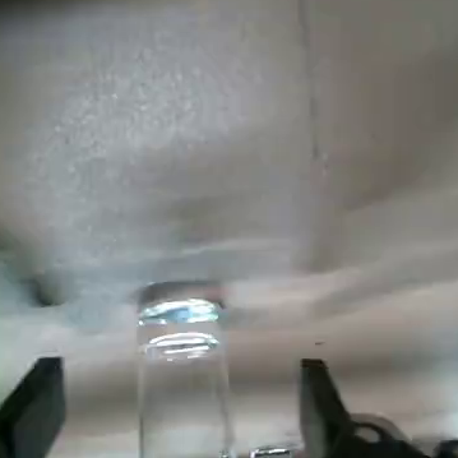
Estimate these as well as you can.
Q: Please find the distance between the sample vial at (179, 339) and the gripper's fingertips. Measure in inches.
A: 0.7
